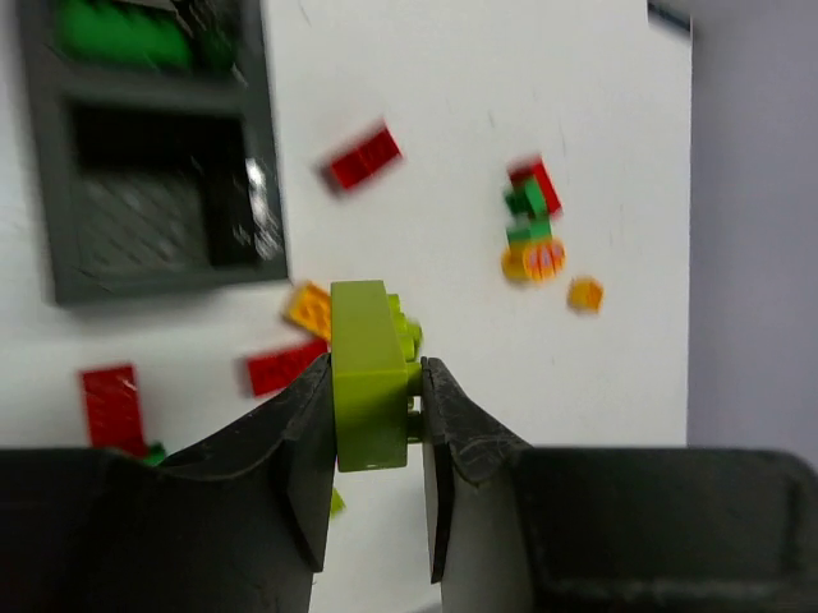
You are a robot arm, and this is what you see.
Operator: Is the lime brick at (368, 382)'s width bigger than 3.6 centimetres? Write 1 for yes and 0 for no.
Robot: 0
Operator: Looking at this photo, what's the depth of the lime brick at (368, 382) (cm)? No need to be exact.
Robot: Roughly 13 centimetres.
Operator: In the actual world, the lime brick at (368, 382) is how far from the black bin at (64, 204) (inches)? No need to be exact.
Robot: Roughly 7 inches.
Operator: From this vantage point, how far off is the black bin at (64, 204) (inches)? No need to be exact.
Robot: Roughly 8 inches.
